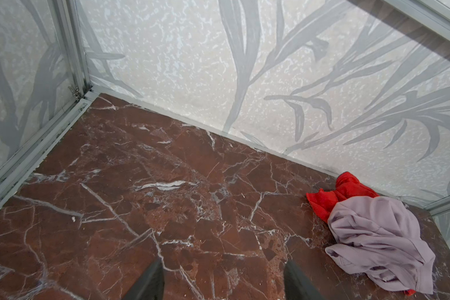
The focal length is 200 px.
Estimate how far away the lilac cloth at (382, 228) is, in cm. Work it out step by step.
True size ≈ 18.6 cm
Edges: (377, 284), (386, 196)
Apparent size = sqrt((386 - 377)^2 + (284 - 196)^2) = 88 px
Depth = focal length * true size / apparent size = 200 * 18.6 / 88 = 42.3 cm
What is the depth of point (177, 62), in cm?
45.9
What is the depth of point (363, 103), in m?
0.48
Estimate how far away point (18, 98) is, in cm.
37.0
